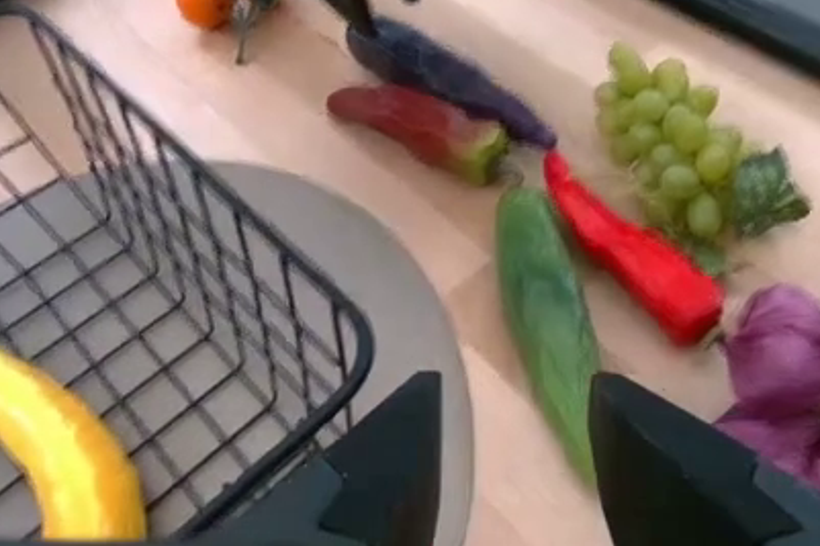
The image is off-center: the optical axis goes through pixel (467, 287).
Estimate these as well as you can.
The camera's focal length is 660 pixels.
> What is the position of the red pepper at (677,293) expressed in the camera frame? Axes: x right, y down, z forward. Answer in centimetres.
10.1, 0.5, 31.4
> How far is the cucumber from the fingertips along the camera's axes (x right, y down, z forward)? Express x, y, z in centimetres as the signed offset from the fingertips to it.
2.6, -0.5, 19.8
